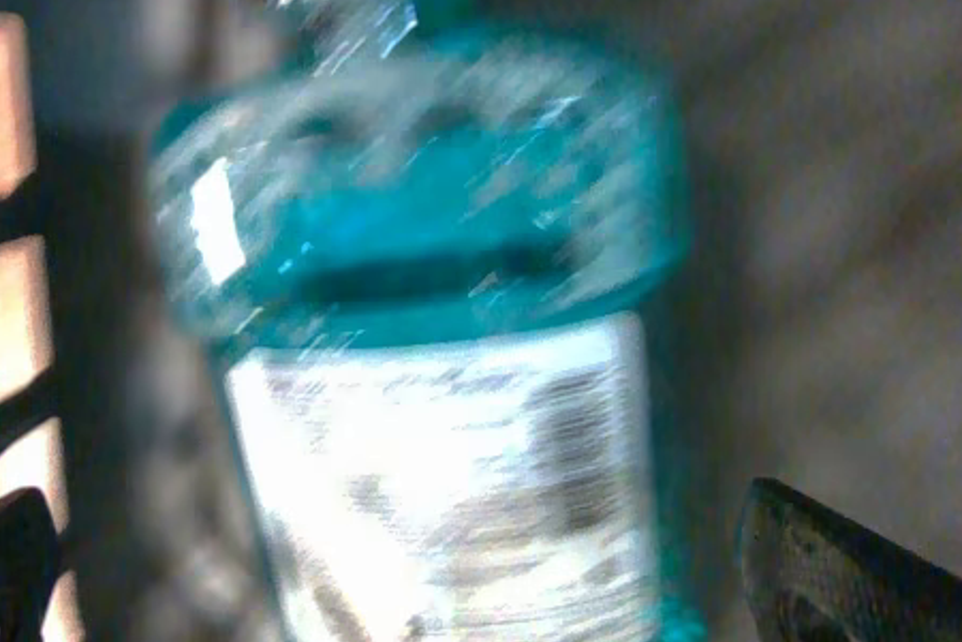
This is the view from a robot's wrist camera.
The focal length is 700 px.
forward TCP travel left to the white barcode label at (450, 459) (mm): 9
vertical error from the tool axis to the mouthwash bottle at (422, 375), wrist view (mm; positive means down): -16
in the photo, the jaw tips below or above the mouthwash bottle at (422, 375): below
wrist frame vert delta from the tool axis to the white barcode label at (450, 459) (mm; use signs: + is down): -3
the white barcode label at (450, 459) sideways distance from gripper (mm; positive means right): 8
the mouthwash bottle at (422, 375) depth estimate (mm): 100
